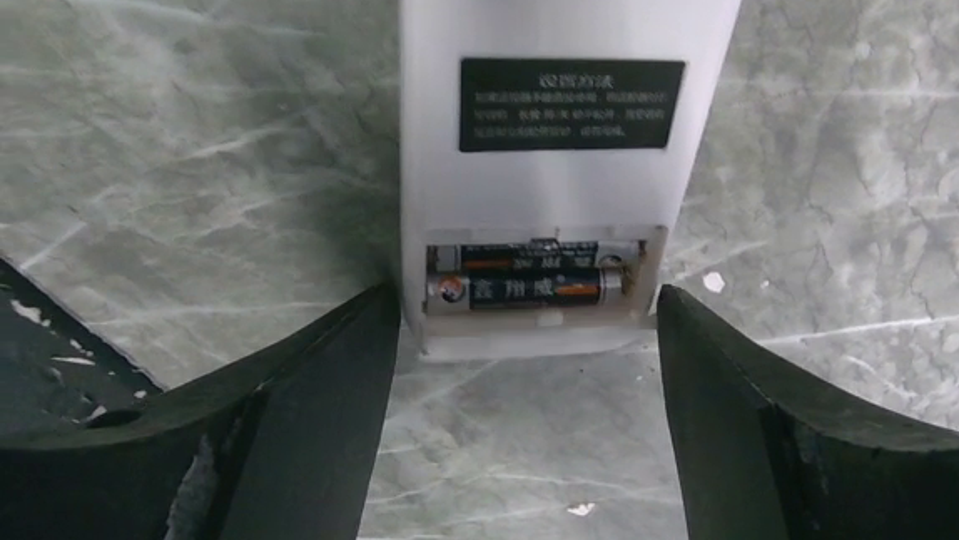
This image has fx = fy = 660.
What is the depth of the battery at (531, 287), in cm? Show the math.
True size ≈ 4.2 cm
Opposite edges: (426, 293), (627, 283)
Size in pixels = √((627 − 426)² + (293 − 283)²) = 201 px
Distance = focal length × true size / size in pixels = 660 × 4.2 / 201 = 13.8 cm
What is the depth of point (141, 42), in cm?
10.7
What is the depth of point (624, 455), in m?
0.211
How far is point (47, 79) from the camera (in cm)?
10.8
